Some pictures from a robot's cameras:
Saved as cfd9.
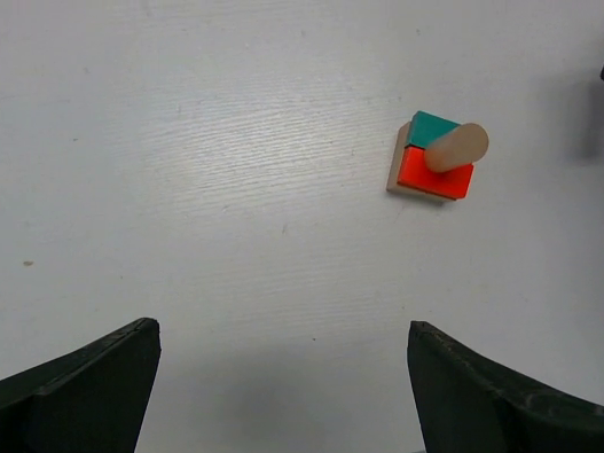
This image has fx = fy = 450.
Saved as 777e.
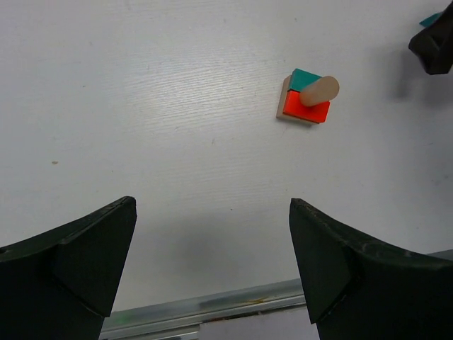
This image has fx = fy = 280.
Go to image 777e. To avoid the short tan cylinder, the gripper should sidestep left.
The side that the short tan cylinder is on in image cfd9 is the right.
